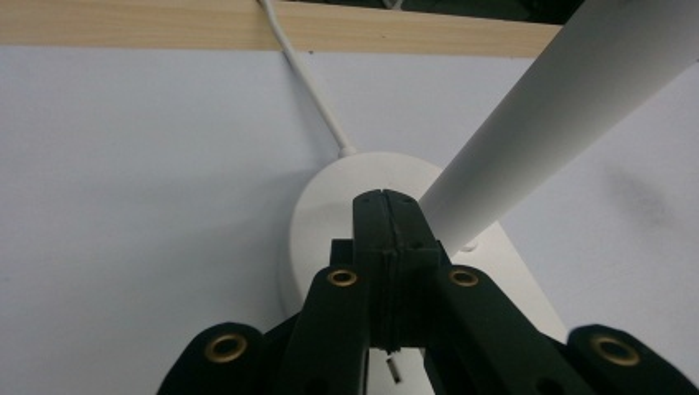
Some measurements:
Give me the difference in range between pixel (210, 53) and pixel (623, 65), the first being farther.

14.7cm

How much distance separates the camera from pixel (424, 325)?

7.8cm

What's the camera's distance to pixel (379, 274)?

7.7cm

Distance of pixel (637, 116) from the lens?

33.5cm

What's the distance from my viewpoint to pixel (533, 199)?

22.7cm

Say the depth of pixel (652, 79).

6.4cm

